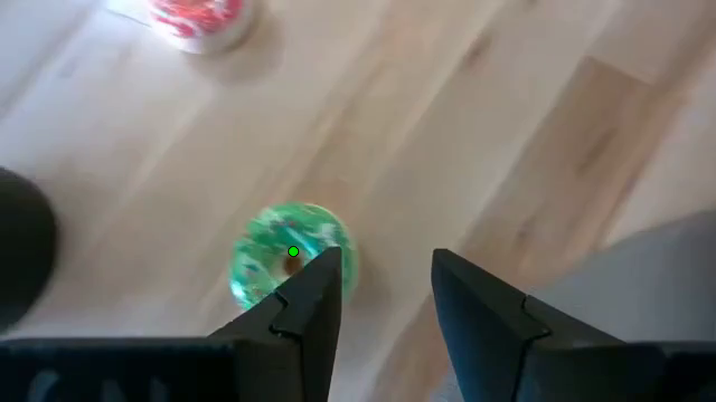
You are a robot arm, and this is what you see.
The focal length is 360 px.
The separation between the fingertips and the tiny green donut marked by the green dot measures 0.05 m.
